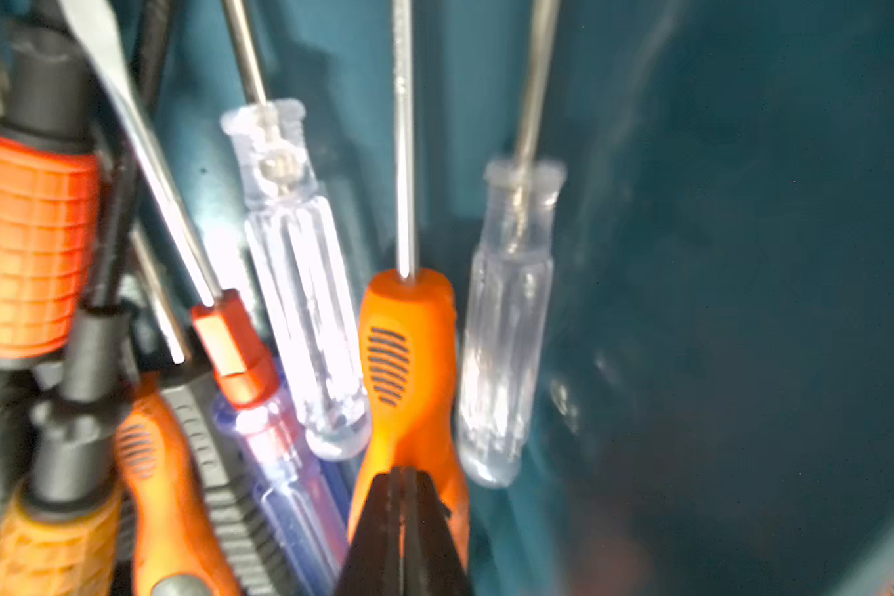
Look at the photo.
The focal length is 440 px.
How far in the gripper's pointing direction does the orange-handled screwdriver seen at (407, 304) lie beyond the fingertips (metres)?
About 0.006 metres.

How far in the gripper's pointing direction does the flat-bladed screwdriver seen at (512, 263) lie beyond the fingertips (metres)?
About 0.011 metres.

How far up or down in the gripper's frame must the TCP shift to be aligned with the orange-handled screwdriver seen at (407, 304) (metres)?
Up by 0.041 metres.

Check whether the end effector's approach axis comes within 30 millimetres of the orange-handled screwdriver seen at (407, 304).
No.

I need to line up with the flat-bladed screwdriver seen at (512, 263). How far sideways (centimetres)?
Right by 1.9 centimetres.

